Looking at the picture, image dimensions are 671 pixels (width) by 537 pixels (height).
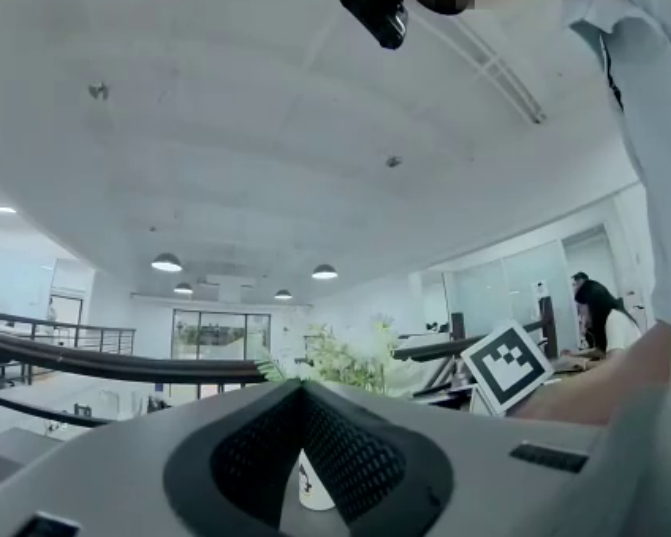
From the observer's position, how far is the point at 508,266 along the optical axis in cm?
483.2

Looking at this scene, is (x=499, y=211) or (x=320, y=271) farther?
(x=320, y=271)

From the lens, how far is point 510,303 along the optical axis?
4.712 meters

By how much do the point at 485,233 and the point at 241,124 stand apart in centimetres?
389.6

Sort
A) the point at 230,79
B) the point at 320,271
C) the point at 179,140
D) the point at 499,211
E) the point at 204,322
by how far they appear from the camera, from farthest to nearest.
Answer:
the point at 204,322, the point at 320,271, the point at 499,211, the point at 179,140, the point at 230,79

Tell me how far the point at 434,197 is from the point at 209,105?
3.935 meters

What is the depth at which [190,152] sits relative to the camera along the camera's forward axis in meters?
3.000

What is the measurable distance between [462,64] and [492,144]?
5.434ft

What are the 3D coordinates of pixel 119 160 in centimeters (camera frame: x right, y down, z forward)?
(-340.8, -172.2, 271.1)

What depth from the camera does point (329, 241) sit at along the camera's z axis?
6.245 metres

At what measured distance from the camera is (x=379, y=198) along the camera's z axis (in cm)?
474.4

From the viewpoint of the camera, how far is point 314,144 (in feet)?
10.713

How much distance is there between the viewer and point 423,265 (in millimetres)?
4490

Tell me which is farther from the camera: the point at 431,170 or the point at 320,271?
the point at 320,271

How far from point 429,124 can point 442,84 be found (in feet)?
2.152

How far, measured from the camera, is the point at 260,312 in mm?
7048

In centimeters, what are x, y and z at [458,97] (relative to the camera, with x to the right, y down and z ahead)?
(161.2, -213.7, 250.6)

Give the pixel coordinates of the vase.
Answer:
[307, 482]
